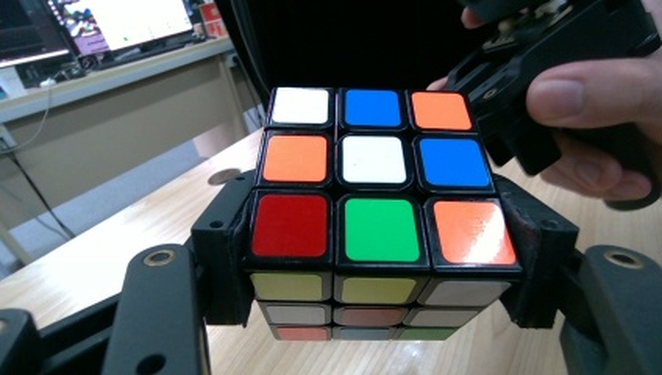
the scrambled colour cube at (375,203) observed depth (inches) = 3.1
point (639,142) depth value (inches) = 6.0
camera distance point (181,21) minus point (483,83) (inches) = 69.9
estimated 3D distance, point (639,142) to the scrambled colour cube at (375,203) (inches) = 5.9
